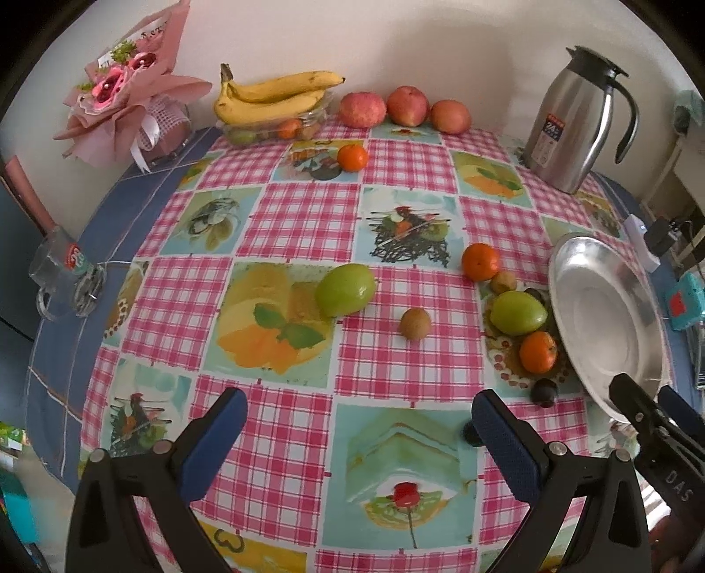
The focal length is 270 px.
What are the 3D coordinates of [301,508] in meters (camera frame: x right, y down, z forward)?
(-0.040, 0.143, 0.154)

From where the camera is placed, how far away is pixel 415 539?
0.464 ft

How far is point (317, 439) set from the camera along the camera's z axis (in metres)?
0.181

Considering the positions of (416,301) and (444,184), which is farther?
(444,184)

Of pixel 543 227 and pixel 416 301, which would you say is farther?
pixel 543 227

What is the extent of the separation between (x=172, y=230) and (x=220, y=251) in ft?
0.338

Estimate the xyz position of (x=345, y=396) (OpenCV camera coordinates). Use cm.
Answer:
(-0.9, 6.6, 19.7)

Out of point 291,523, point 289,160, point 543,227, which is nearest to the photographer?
point 291,523

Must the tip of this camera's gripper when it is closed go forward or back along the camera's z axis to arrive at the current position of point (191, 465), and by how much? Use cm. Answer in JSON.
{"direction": "back", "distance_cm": 7.2}

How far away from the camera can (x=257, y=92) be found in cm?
30.8

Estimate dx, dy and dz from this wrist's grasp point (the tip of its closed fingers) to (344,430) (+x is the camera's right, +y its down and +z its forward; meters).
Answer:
(-0.009, 0.054, 0.054)

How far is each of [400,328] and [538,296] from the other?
0.464 ft

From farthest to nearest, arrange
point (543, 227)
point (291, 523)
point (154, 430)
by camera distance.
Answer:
point (543, 227), point (154, 430), point (291, 523)

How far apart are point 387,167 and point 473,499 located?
37.5cm

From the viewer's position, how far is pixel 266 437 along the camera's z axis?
180mm

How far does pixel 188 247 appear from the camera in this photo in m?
0.267

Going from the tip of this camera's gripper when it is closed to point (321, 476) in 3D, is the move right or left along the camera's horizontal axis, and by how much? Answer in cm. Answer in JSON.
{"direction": "left", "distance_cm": 2.6}

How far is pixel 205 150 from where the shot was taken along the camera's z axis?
378 mm

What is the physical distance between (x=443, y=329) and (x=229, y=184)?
1.081ft

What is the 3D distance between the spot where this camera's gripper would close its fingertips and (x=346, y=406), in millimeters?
74

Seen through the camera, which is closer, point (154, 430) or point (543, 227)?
point (154, 430)

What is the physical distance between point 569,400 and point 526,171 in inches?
14.41

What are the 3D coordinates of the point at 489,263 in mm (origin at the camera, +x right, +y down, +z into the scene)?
(119, -42, 221)

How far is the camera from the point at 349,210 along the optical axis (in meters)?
0.286

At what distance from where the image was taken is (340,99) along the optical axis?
15.45 inches

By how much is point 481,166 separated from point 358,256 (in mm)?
256

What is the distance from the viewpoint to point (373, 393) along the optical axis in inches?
7.84
